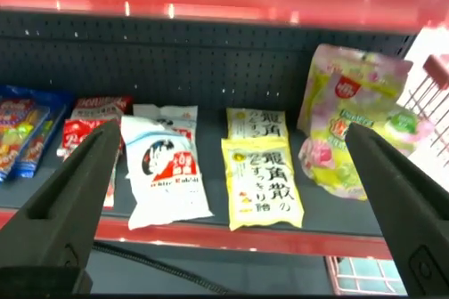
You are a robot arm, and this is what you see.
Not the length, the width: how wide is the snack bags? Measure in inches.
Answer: 4.8 inches.
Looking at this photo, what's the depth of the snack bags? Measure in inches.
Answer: 21.0 inches.
